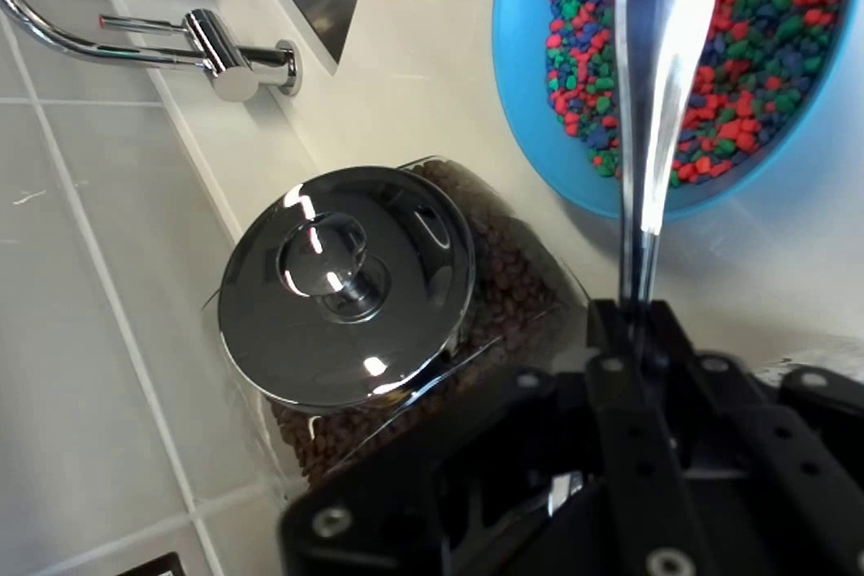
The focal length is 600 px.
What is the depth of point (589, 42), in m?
0.312
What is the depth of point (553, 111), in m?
0.323
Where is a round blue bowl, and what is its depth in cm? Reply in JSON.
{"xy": [523, 97], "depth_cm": 31.7}
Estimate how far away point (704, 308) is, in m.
0.326
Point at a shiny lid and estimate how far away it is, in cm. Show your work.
Position in the image: (417, 259)
Edge pixels: (216, 313), (474, 266)
Apparent size = sqrt((474 - 216)^2 + (313 - 266)^2) = 262 px
True size: about 12.7 cm
Distance = focal length * true size / apparent size = 600 * 12.7 / 262 = 29.1 cm
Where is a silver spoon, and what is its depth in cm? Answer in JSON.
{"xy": [649, 145], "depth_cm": 13.5}
